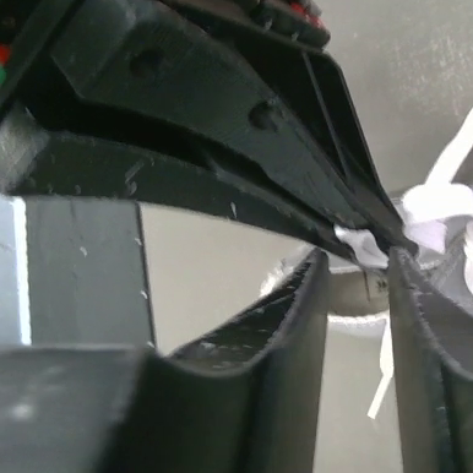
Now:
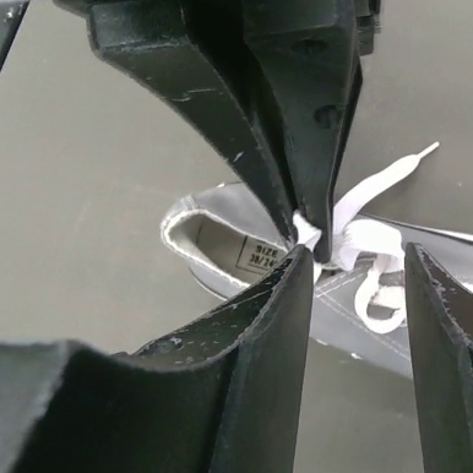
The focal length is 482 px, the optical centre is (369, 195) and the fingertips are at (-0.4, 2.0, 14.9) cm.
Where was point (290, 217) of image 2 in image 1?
[333, 236]
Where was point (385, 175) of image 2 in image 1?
[462, 137]
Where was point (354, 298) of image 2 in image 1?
[465, 283]
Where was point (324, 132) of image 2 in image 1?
[280, 135]
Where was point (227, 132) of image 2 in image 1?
[203, 195]
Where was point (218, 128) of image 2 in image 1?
[192, 195]
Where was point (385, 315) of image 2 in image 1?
out of view
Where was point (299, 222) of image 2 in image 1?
[344, 235]
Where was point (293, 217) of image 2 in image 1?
[336, 234]
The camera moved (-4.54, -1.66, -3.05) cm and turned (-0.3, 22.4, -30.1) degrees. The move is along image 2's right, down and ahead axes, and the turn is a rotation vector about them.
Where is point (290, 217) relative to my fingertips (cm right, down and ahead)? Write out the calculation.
Same point in image 1: (333, 236)
Lens distortion: small
Corrected for the turn = (333, 236) rotated by (0.3, -22.4, 30.1) degrees = (118, 159)
Shift in x = 118 - 290 = -172 px
Pixels from centre = 118 - 369 = -251 px
Depth = (focal length × move right - pixels from centre × move ahead) / shift = (482 × (-4.54) - (-251) × (-3.05)) / (-172) = (-2188.28 - 765.55) / (-172) = -2953.83 / (-172) = 17.2 cm
Right of the camera = (x - centre x) × depth / focal length = (290 - 369) × 17.2 / 482 = -2.8 cm
Down from the camera = (y - centre y) × depth / focal length = (217 - 195) × 17.2 / 482 = 0.8 cm
Offset = (right, down, depth) - fingertips = (-2.8, 0.8, 17.2) - (-0.4, 2.0, 14.9) = (-2.4, -1.2, 2.3) cm
Between the fingers? no
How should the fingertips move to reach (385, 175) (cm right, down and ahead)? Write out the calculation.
Same point in image 1: (462, 137)
Lens distortion: small
Corrected for the turn = (462, 137) rotated by (0.3, -22.4, 30.1) degrees = (297, 140)
Shift in x = 297 - 385 = -88 px
Pixels from centre = 297 - 369 = -72 px
Depth = (focal length × move right - pixels from centre × move ahead) / shift = (482 × (-4.54) - (-72) × (-3.05)) / (-88) = (-2188.28 - 219.6) / (-88) = -2407.88 / (-88) = 27.4 cm
Right of the camera = (x - centre x) × depth / focal length = (385 - 369) × 27.4 / 482 = 0.9 cm
Down from the camera = (y - centre y) × depth / focal length = (175 - 195) × 27.4 / 482 = -1.1 cm
Offset = (right, down, depth) - fingertips = (0.9, -1.1, 27.4) - (-0.4, 2.0, 14.9) = (1.3, -3.1, 12.5) cm
Between the fingers? no
